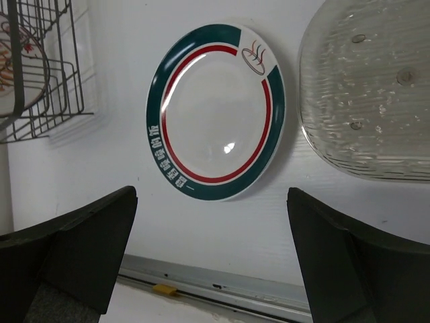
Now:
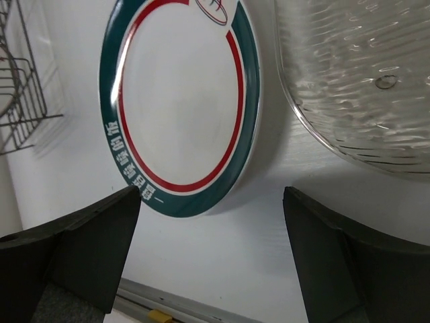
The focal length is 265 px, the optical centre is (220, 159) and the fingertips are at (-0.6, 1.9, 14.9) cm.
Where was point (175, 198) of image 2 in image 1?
[204, 187]
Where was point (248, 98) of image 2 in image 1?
[273, 125]
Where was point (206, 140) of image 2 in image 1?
[234, 149]
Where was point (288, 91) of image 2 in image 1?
[302, 123]
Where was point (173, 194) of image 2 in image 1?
[202, 184]
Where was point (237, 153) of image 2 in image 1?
[259, 160]
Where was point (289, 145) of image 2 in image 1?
[295, 156]
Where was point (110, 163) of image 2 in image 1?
[141, 157]
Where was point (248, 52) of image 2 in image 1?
[277, 96]
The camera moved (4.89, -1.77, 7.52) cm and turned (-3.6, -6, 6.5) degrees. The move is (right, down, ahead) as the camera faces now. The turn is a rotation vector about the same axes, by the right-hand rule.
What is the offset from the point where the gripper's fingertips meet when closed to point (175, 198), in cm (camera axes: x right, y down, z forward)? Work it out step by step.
Same point in image 1: (204, 187)
Lens distortion: small
Without the rotation = (204, 187) rotated by (3.6, 6, -6.5) degrees = (234, 170)
Disparity in x = 234 - 175 = 59 px
Pixels from centre = 234 - 220 = 14 px
Depth = (focal length * move right - pixels from centre * move ahead) / disparity = (265 * 4.89 - 14 * 7.52) / 59 = (1295.85 - 105.28) / 59 = 1190.57 / 59 = 20.2 cm
Right of the camera = (x - centre x) * depth / focal length = (175 - 220) * 20.2 / 265 = -3.4 cm
Down from the camera = (y - centre y) * depth / focal length = (198 - 159) * 20.2 / 265 = 3.0 cm
From the fingertips = (right, down, depth) - fingertips = (-3.4, 3.0, 20.2) - (-0.6, 1.9, 14.9) = (-2.8, 1.1, 5.3) cm
Between the fingers? no
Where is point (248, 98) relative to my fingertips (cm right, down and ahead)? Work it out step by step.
Same point in image 1: (273, 125)
Lens distortion: small
Without the rotation = (273, 125) rotated by (3.6, 6, -6.5) degrees = (298, 99)
Disparity in x = 298 - 248 = 50 px
Pixels from centre = 298 - 220 = 78 px
Depth = (focal length * move right - pixels from centre * move ahead) / disparity = (265 * 4.89 - 78 * 7.52) / 50 = (1295.85 - 586.56) / 50 = 709.29 / 50 = 14.2 cm
Right of the camera = (x - centre x) * depth / focal length = (248 - 220) * 14.2 / 265 = 1.5 cm
Down from the camera = (y - centre y) * depth / focal length = (98 - 159) * 14.2 / 265 = -3.3 cm
From the fingertips = (right, down, depth) - fingertips = (1.5, -3.3, 14.2) - (-0.6, 1.9, 14.9) = (2.1, -5.2, -0.7) cm
Between the fingers? no
